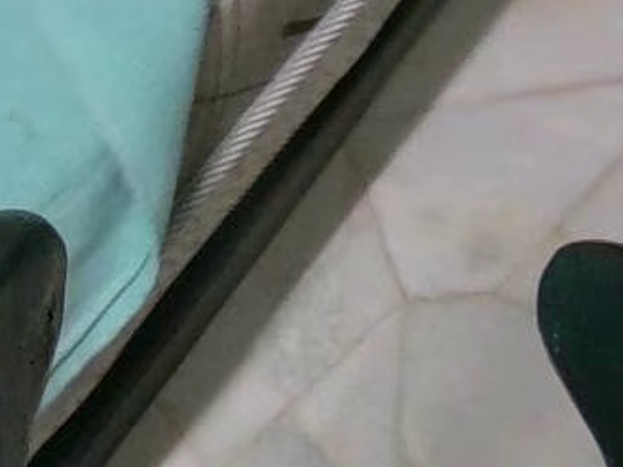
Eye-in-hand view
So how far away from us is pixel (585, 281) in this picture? 10 centimetres
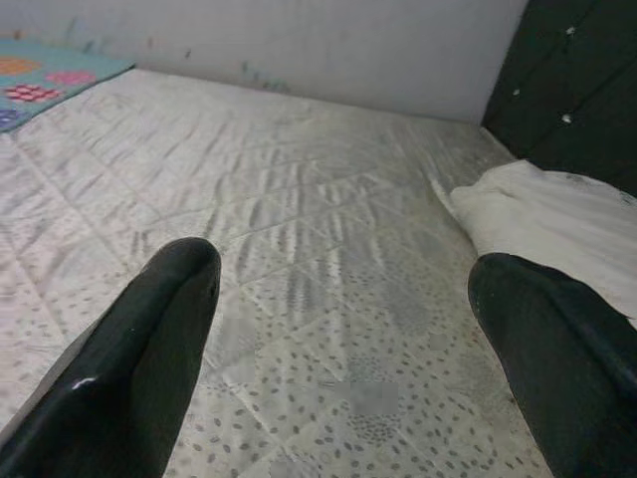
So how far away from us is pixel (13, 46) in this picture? 118 centimetres
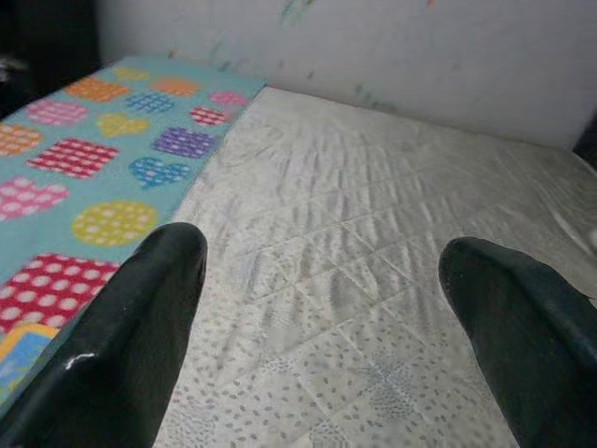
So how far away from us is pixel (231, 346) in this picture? 49 centimetres
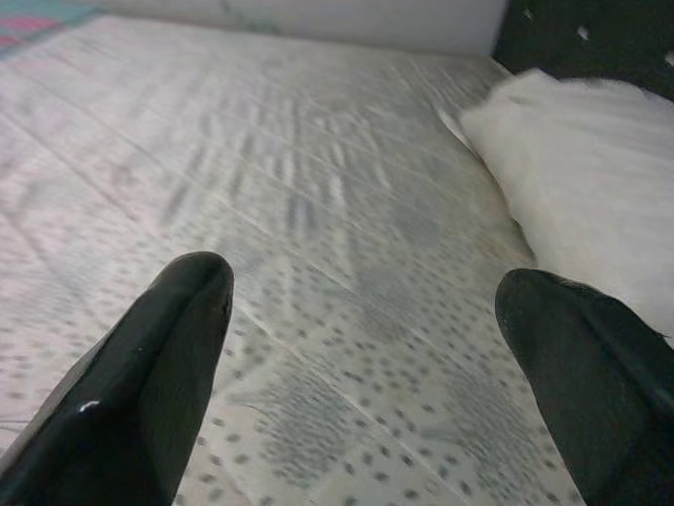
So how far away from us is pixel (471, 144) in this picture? 77 centimetres
